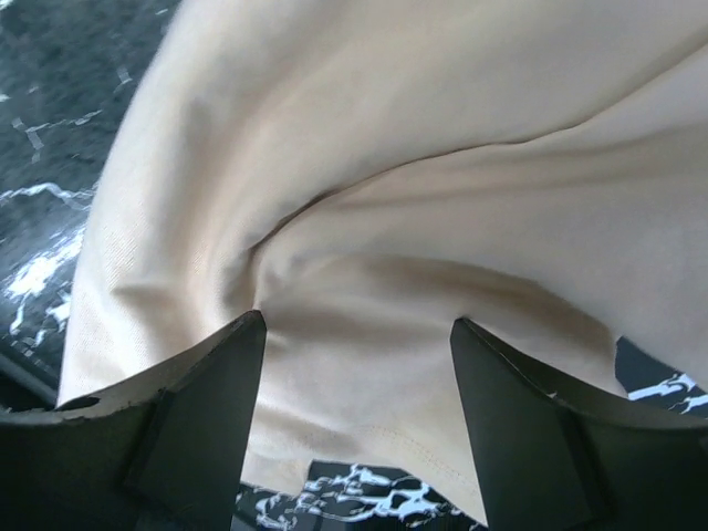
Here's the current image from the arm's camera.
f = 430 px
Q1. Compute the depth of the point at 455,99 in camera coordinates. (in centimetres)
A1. 11 cm.

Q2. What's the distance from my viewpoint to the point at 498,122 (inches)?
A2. About 4 in.

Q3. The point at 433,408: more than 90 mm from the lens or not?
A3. Yep

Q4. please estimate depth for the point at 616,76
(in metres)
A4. The depth is 0.11 m.

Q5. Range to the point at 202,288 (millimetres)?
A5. About 142 mm from the camera.

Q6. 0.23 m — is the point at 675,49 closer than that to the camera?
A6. Yep

